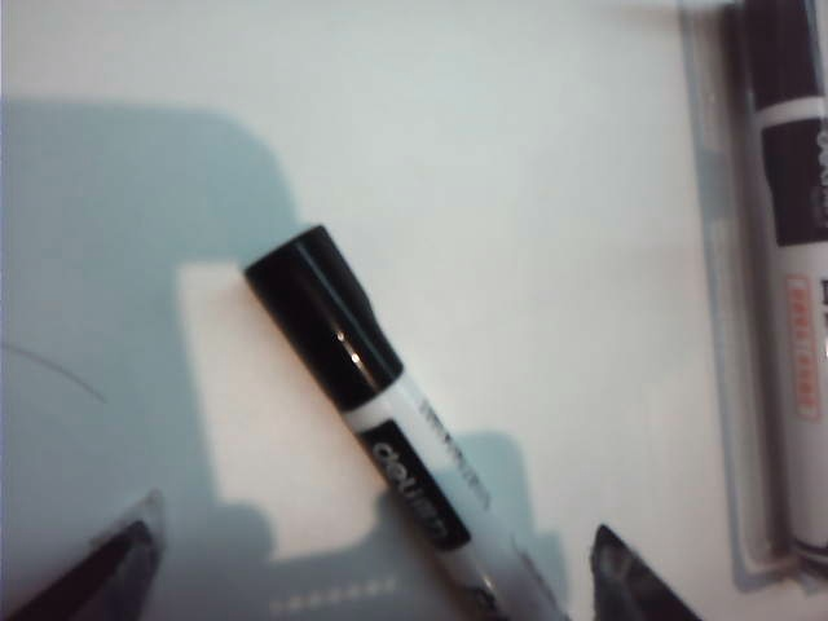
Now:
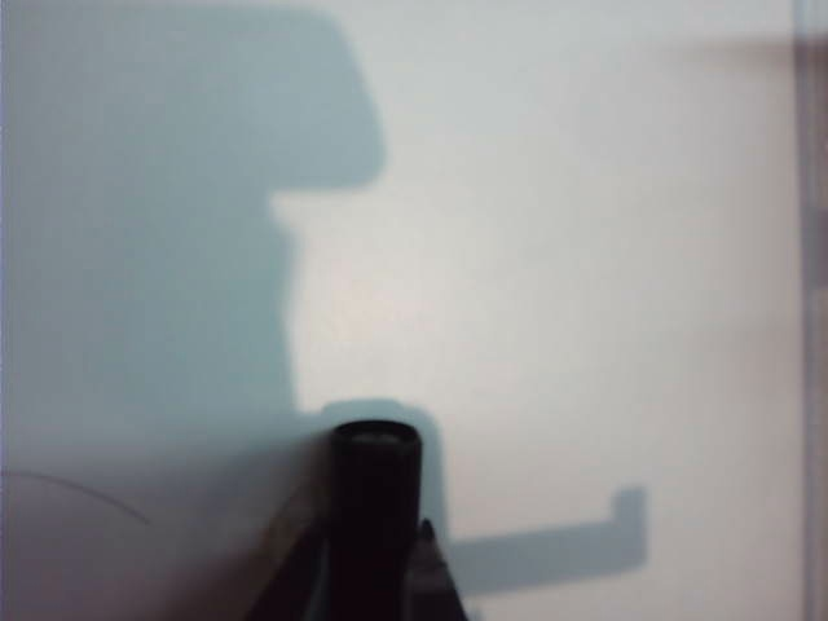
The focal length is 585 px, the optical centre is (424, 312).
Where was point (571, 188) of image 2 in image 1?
[507, 103]
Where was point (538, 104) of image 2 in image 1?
[478, 29]
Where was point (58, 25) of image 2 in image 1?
out of view
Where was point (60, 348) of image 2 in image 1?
[38, 204]
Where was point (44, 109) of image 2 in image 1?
out of view
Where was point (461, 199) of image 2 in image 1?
[413, 103]
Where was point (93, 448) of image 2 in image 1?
[64, 304]
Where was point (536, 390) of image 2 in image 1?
[481, 279]
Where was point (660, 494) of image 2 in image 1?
[592, 384]
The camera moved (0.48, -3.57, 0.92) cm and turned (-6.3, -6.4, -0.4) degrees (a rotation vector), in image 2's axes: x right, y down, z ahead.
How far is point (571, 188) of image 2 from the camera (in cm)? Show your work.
Same point in image 1: (507, 103)
Lens distortion: small
Corrected for the turn = (507, 103) rotated by (6.3, 6.4, 0.4) degrees = (583, 22)
Disparity in y = 22 − 188 = -166 px
Pixels from centre = 22 − 312 = -290 px
Depth = (focal length × move down − pixels from centre × move ahead) ÷ disparity = (585 × (-3.57) − (-290) × 0.92) ÷ (-166) = (-2088.45 − (-266.8)) ÷ (-166) = -1821.65 ÷ (-166) = 11.0 cm
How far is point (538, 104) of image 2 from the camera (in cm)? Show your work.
Same point in image 1: (478, 29)
Lens distortion: small
Corrected for the turn = (478, 29) rotated by (6.3, 6.4, 0.4) degrees = (553, -61)
Disparity in y = -61 − 104 = -165 px
Pixels from centre = -61 − 312 = -373 px
Depth = (focal length × move down − pixels from centre × move ahead) ÷ disparity = (585 × (-3.57) − (-373) × 0.92) ÷ (-165) = (-2088.45 − (-343.16)) ÷ (-165) = -1745.29 ÷ (-165) = 10.6 cm
